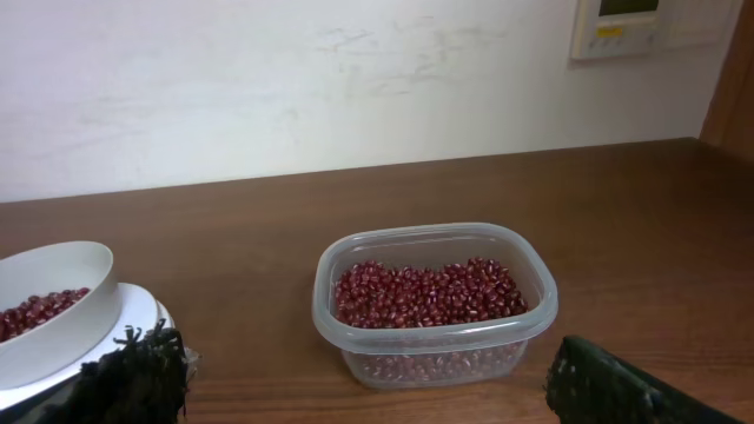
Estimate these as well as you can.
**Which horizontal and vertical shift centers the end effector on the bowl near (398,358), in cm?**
right: 1.6, down: 11.8

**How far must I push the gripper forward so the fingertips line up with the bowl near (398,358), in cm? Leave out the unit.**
11.3

